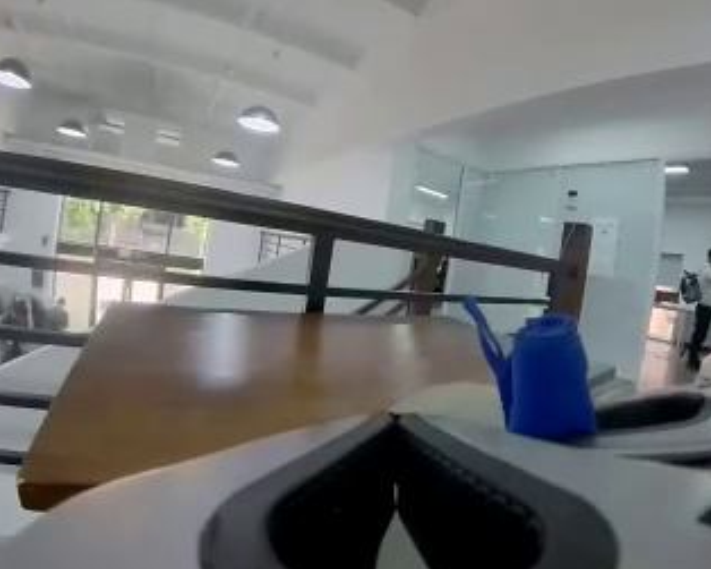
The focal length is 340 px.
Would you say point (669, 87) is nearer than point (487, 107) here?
Yes

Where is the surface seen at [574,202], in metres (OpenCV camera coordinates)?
(1.305, -0.471, 1.773)

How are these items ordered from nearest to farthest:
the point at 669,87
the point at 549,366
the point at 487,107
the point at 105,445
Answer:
1. the point at 549,366
2. the point at 105,445
3. the point at 669,87
4. the point at 487,107

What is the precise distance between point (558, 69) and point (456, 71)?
44.39 inches

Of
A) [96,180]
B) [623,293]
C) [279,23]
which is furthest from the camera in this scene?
[279,23]

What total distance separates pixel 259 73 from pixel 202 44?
1.031 metres

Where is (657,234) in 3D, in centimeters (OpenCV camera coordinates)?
(315.6, -45.7, 279.6)

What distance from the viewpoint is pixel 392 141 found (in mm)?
3766

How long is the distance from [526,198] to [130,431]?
15.999 feet

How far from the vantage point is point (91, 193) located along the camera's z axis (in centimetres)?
67.6

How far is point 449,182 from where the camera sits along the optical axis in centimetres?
465.5

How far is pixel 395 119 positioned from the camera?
3.550 metres

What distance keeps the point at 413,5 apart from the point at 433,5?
0.809 ft

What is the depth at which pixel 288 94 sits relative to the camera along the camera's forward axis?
5236mm

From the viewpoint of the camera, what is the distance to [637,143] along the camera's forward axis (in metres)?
2.869

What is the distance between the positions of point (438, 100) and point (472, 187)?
2.171 meters

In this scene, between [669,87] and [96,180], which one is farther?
[669,87]

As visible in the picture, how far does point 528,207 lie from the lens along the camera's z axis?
13.777ft

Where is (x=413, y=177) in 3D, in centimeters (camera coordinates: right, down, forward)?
(72.6, -135.1, 415.8)

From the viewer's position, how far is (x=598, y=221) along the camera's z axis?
336.3 centimetres

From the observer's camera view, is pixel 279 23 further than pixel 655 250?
Yes

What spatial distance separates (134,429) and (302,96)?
6.141 metres

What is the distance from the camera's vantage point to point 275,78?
505.9 cm
